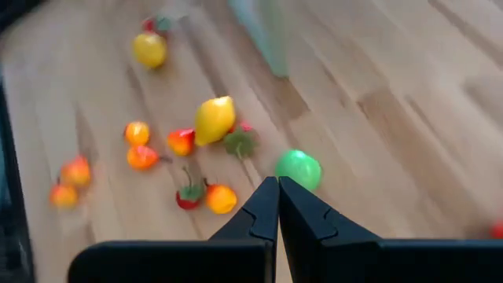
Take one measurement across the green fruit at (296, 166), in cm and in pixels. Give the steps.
True size ~ 4.5 cm
Endpoints: (279, 159), (320, 177)
Size in pixels = sqrt((320 - 279)**2 + (177 - 159)**2) = 45 px
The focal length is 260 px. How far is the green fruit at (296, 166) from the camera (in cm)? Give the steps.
Distance = focal length * true size / size in pixels = 260 * 4.5 / 45 = 26.0 cm
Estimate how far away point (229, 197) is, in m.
0.266
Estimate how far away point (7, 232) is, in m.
0.332
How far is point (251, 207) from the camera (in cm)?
7.4
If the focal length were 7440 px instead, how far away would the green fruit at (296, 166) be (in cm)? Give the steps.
Distance = focal length * true size / size in pixels = 7440 * 4.5 / 45 = 744.0 cm
